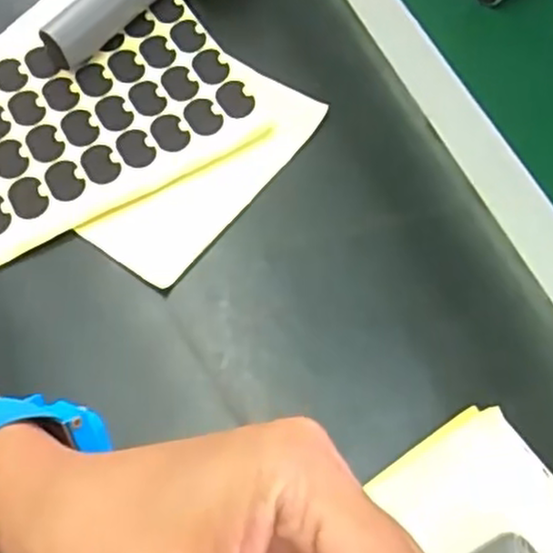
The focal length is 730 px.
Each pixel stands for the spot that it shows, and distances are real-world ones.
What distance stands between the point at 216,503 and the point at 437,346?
0.708 ft

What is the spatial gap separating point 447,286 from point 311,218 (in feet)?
0.271

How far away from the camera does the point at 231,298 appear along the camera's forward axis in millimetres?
387

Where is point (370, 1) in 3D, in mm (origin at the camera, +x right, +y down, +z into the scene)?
(63, -183, 474)

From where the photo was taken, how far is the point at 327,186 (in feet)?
1.367

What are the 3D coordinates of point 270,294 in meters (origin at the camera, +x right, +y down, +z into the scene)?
(-0.003, 0.009, 0.386)

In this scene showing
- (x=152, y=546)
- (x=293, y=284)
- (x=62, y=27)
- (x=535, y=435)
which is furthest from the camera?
(x=62, y=27)

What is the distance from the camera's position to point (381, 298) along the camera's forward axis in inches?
15.08

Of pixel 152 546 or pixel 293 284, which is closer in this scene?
pixel 152 546

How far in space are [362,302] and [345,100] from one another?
0.135 meters

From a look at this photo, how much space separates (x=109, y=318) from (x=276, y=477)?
0.774 ft

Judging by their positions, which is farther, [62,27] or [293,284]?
[62,27]

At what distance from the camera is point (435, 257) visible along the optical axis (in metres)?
0.390

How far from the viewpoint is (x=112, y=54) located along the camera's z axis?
465 millimetres

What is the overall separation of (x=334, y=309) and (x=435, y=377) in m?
0.061

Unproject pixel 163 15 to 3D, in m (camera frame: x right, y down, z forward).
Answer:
(-0.075, -0.173, 0.478)

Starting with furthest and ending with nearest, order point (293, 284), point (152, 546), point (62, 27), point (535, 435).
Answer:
1. point (62, 27)
2. point (293, 284)
3. point (535, 435)
4. point (152, 546)

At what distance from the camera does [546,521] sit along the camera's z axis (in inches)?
12.24

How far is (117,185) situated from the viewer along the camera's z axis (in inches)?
16.33

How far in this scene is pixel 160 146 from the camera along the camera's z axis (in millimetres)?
425

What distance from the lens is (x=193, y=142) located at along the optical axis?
0.426 m

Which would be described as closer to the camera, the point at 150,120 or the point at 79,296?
the point at 79,296

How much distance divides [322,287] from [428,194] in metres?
0.083
